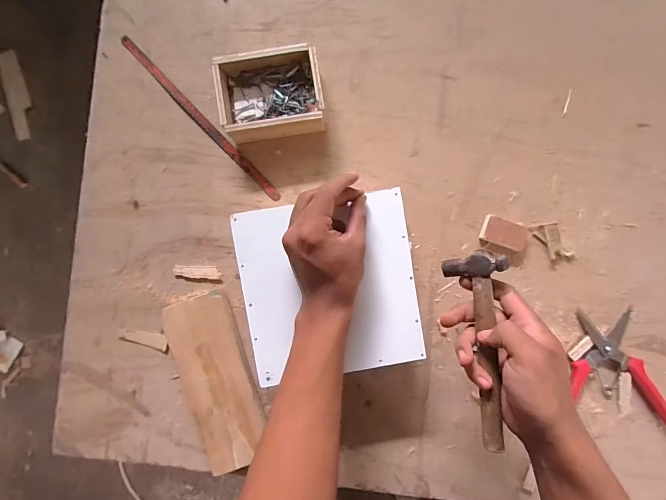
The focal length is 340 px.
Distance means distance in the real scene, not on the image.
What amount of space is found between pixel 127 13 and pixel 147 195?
0.812 feet

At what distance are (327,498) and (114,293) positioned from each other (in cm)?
37.3

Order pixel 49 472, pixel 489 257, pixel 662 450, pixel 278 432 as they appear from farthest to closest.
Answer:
pixel 49 472 > pixel 662 450 > pixel 489 257 > pixel 278 432

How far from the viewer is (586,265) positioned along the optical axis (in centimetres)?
44.1

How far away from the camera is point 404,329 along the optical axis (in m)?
0.384

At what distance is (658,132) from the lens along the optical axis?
0.445m

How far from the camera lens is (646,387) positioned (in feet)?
1.375

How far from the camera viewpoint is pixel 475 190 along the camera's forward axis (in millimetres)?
451

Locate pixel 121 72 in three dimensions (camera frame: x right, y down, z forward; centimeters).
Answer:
(-28.6, -24.1, 47.2)

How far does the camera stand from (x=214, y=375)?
1.463ft

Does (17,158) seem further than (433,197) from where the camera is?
Yes

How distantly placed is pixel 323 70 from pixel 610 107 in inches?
15.35

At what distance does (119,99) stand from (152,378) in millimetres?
381

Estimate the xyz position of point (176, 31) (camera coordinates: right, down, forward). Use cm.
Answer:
(-21.2, -29.7, 47.2)

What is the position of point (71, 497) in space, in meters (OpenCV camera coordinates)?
(-0.901, 0.852, 1.204)

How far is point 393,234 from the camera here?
0.386 meters

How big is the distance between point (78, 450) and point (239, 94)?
0.527 metres

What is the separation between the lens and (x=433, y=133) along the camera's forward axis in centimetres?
45.3

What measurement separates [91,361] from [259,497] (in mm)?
332

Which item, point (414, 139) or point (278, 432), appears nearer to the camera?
point (278, 432)

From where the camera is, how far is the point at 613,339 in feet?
1.400

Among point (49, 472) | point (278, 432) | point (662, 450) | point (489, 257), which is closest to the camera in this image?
point (278, 432)

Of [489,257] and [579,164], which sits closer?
[489,257]
